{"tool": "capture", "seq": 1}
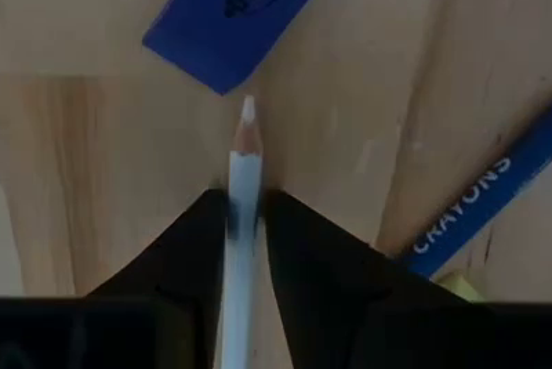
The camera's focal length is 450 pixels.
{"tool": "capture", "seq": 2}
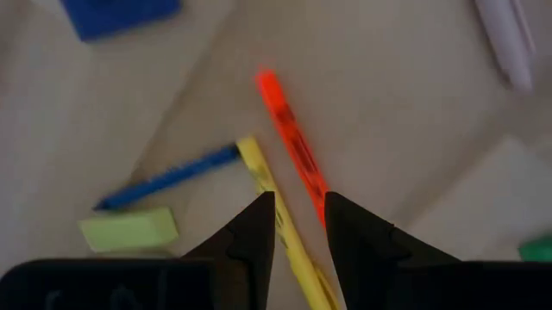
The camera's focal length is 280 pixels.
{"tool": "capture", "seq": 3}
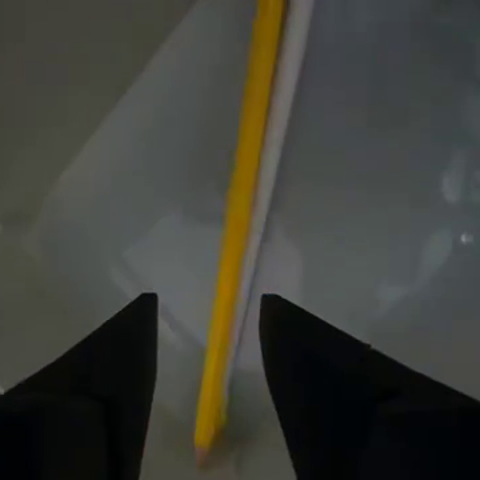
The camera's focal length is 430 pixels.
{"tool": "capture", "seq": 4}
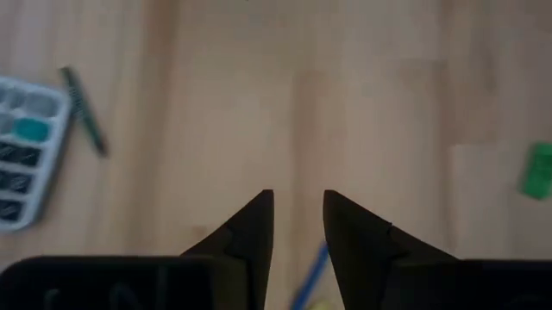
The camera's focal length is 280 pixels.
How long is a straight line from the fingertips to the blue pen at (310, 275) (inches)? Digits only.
5.6

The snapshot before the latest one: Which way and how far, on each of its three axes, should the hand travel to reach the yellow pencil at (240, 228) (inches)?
right by 0.4 / up by 0.4 / forward by 1.7

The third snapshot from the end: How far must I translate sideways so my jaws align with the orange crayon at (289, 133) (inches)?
left by 0.2

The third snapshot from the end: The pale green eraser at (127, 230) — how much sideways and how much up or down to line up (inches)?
left by 3.7 / down by 1.4

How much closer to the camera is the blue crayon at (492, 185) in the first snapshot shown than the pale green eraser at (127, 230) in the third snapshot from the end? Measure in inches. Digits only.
2.0

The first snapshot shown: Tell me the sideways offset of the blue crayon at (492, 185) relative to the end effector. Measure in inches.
right by 2.2

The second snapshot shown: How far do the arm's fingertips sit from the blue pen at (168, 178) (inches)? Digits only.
2.9

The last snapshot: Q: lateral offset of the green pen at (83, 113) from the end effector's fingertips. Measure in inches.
left by 7.0

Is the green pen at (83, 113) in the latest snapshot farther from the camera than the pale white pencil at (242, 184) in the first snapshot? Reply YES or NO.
YES

